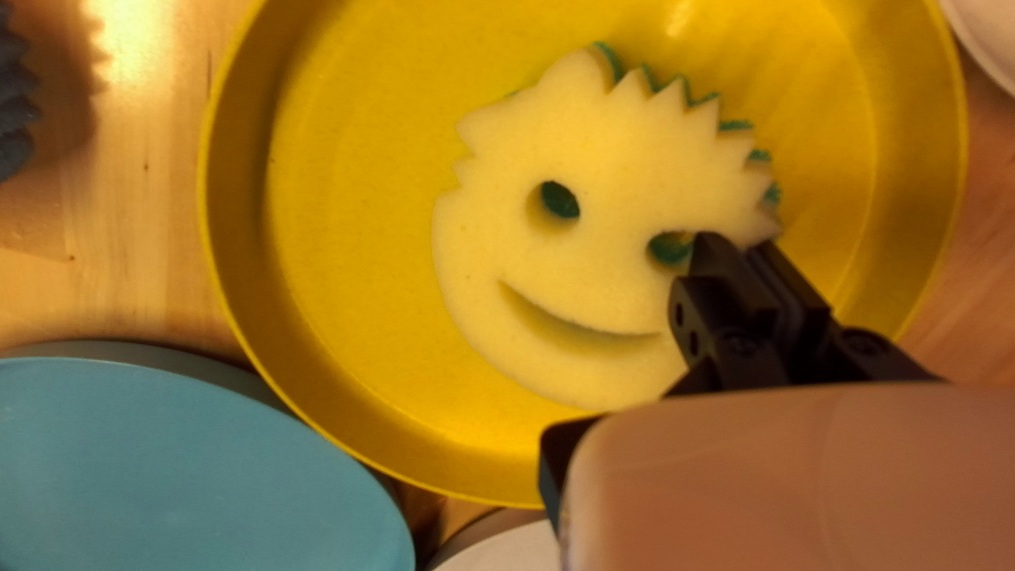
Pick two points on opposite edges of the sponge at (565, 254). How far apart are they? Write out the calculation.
Physical size ~ 9.9 cm
Endpoints: (492, 365), (683, 79)
Size in the image = sqrt((683 - 492)**2 + (365 - 79)**2) = 344 px
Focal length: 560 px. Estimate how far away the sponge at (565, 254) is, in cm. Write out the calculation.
Distance from the camera = focal length * physical size / size in the image = 560 * 9.9 / 344 = 16.1 cm
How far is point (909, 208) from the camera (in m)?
0.195
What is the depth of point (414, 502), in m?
0.296
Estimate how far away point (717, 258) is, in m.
0.136
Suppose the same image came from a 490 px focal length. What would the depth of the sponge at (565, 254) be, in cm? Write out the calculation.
Distance from the camera = focal length * physical size / size in the image = 490 * 9.9 / 344 = 14.1 cm
